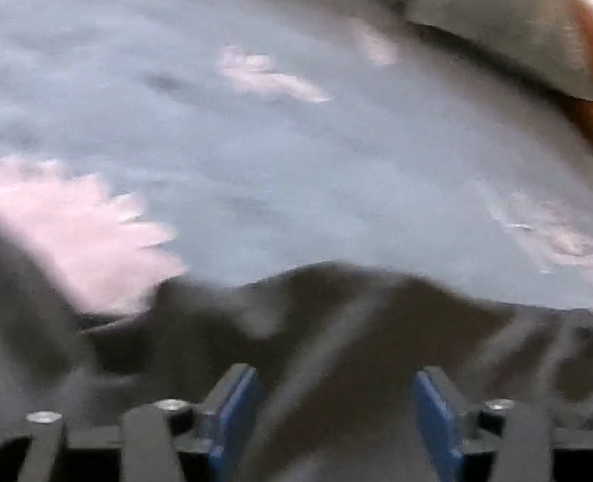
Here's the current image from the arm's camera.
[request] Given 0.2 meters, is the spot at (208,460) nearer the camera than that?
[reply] yes
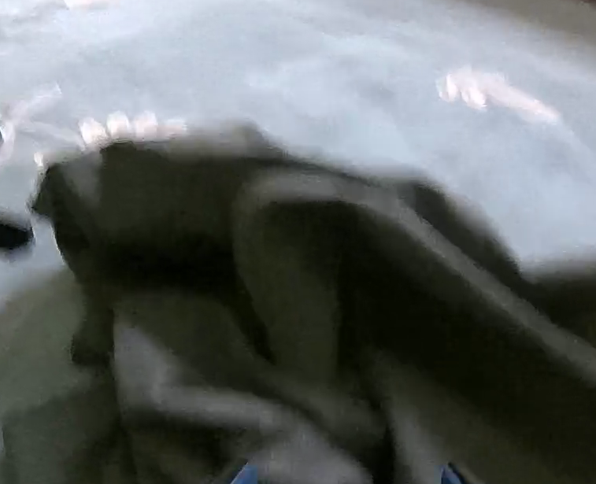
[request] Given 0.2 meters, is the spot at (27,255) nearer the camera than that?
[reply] no
